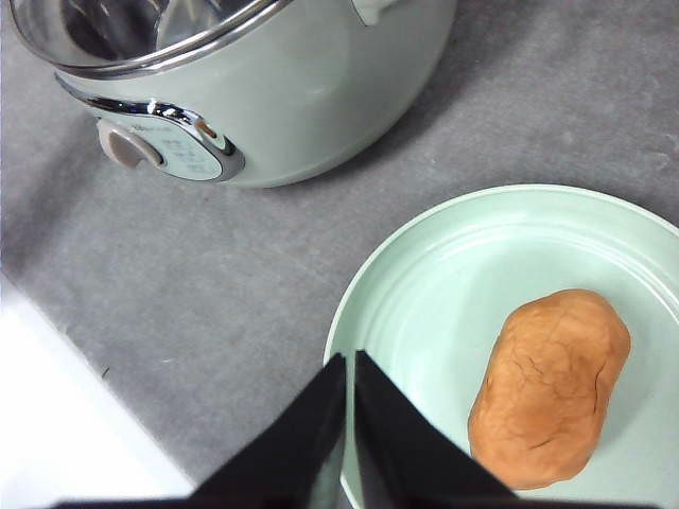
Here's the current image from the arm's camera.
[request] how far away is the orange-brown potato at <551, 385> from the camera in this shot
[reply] About 190 mm.
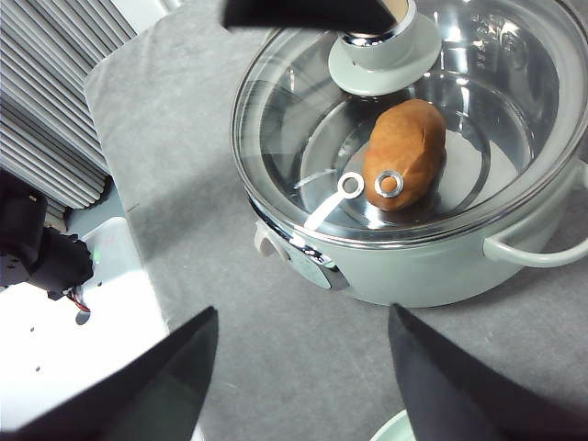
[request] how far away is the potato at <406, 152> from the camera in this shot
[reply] About 300 mm.
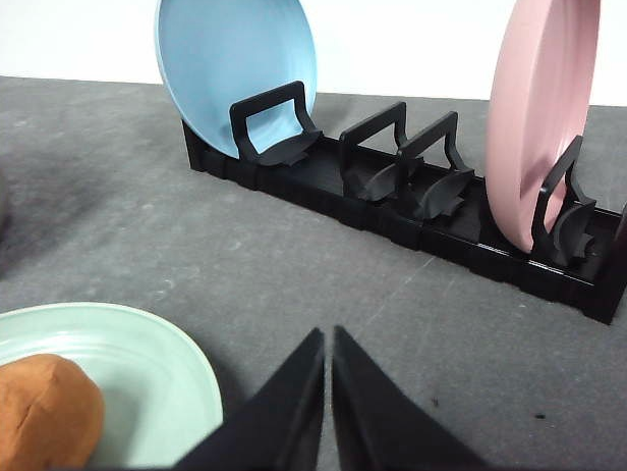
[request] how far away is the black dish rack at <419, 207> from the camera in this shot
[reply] About 363 mm.
